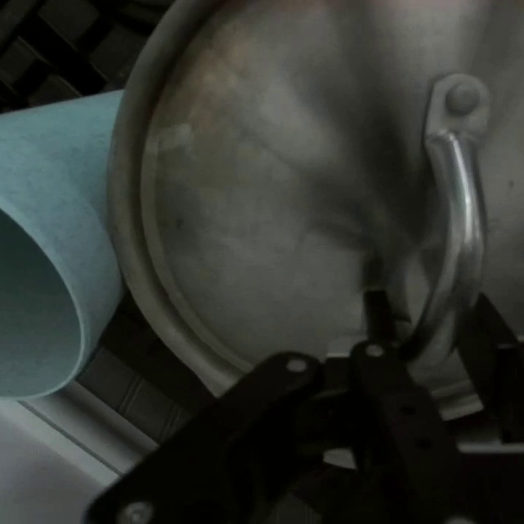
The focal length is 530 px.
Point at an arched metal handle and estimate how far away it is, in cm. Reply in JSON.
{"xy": [458, 111], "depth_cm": 15.0}
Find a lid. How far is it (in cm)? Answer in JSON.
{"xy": [279, 184], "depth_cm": 16.2}
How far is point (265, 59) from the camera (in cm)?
14.7
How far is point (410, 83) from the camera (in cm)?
14.8
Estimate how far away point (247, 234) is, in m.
0.17
